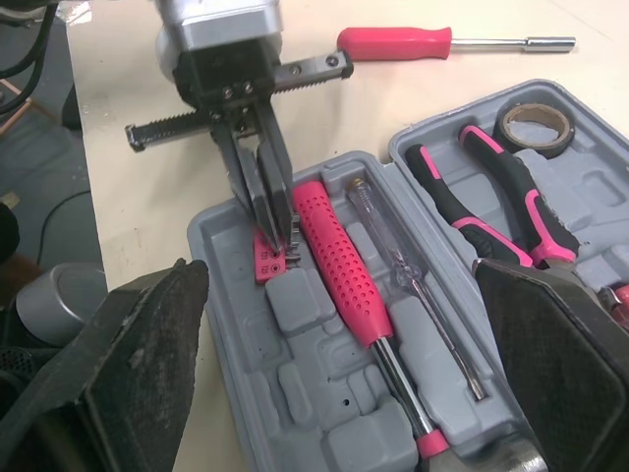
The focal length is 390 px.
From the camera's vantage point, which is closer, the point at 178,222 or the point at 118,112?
the point at 178,222

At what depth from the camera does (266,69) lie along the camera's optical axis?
0.18 meters

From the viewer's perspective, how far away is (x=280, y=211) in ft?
0.64

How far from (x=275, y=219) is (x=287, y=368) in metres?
0.07

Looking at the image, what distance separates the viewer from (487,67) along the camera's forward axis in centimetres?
28.4

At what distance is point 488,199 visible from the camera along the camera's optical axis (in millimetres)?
218

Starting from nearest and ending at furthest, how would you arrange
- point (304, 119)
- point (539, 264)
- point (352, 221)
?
1. point (539, 264)
2. point (352, 221)
3. point (304, 119)

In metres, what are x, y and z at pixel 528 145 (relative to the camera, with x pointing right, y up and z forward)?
(0.126, 0.054, 0.230)

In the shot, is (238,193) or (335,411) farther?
(238,193)

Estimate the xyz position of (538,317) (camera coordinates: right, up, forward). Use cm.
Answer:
(4.2, -1.5, 7.2)

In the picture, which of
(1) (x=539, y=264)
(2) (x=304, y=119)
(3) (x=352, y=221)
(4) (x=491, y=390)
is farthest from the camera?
(2) (x=304, y=119)

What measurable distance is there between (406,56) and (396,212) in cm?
15.4

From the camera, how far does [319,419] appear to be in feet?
0.55

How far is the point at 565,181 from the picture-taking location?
0.716 feet

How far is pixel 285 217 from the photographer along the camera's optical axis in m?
0.20

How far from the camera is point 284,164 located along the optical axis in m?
0.20

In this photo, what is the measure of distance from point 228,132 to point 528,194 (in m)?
0.16

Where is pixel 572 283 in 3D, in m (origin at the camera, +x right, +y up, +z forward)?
(0.047, -0.009, 0.071)

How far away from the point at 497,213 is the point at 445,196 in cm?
2.9

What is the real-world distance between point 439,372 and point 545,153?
14.8cm

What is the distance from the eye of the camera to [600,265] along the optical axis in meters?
0.19
